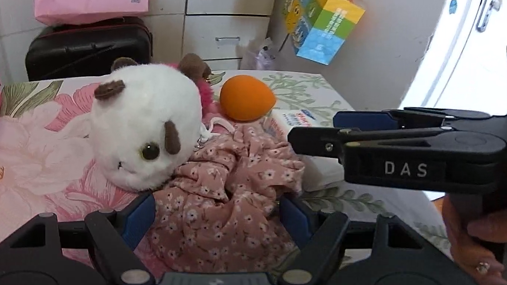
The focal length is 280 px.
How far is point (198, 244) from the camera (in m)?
0.134
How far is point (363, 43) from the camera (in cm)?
59.1
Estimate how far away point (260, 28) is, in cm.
102.7
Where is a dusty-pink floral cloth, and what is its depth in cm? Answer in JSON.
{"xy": [212, 224], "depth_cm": 14.1}
